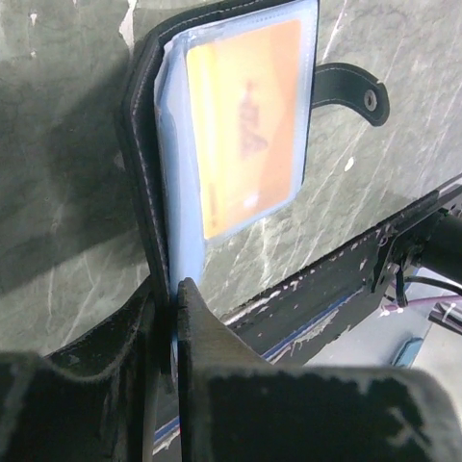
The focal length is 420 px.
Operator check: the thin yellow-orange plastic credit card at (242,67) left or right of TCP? right
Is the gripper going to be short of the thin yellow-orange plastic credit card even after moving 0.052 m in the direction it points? yes
